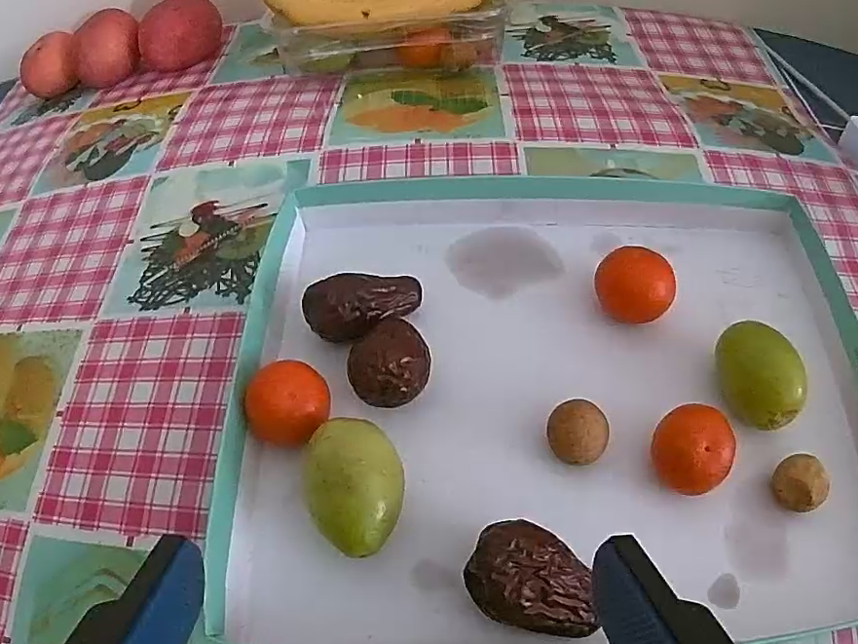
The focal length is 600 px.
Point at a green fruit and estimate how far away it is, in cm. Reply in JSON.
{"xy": [355, 478], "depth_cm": 20.9}
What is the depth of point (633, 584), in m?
0.091
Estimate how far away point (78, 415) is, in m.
0.281
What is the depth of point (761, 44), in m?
0.407
